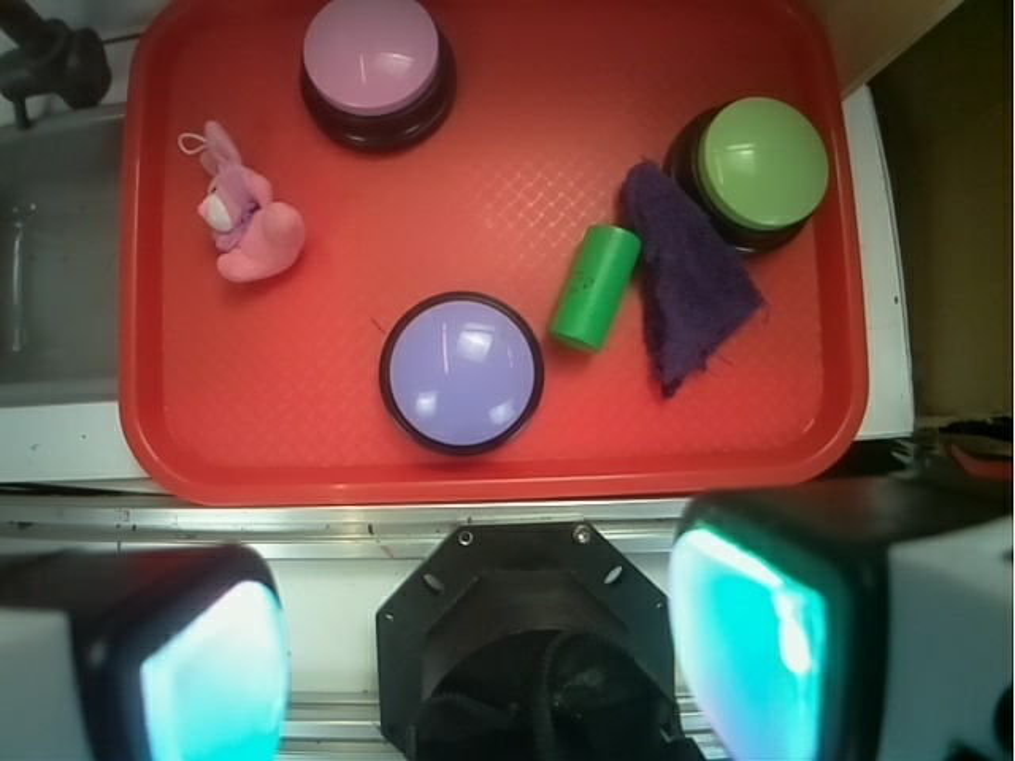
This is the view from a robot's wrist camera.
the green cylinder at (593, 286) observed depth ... 26.3 cm
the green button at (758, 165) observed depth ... 25.9 cm
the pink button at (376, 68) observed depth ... 25.7 cm
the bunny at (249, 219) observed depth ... 26.1 cm
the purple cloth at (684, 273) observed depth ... 26.7 cm
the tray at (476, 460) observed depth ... 28.0 cm
